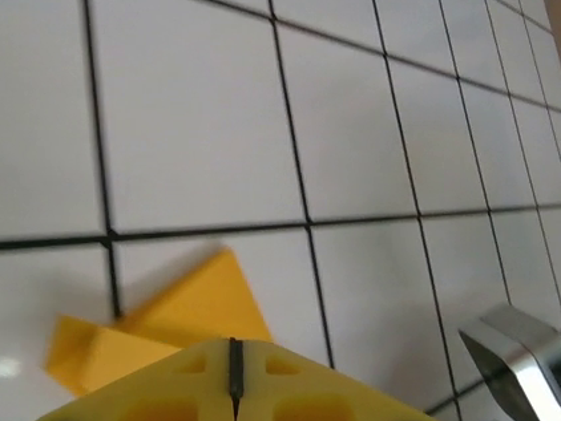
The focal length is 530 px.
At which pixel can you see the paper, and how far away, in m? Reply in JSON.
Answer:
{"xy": [192, 312], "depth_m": 0.183}

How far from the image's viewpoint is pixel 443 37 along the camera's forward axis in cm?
39.3

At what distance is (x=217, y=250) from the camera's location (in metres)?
0.198

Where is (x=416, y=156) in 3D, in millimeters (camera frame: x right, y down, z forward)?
(82, -34, 326)

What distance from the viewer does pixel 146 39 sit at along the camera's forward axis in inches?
7.50

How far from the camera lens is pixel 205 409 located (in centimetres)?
7.0

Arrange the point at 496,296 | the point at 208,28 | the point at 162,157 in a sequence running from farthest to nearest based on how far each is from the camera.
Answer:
the point at 496,296, the point at 208,28, the point at 162,157

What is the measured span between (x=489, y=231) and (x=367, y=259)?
0.154 metres

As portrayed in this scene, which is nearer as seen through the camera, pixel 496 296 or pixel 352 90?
pixel 352 90

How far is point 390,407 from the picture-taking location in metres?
0.072

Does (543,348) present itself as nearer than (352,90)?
Yes

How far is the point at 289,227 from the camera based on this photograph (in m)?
0.230

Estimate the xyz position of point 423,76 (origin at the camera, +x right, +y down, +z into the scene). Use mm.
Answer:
(95, -90, 355)

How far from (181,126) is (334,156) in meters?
0.094

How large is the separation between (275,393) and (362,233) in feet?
0.653

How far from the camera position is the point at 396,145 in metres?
0.310

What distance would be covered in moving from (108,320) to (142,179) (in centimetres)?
4.9

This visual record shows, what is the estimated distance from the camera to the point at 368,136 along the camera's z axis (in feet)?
0.953
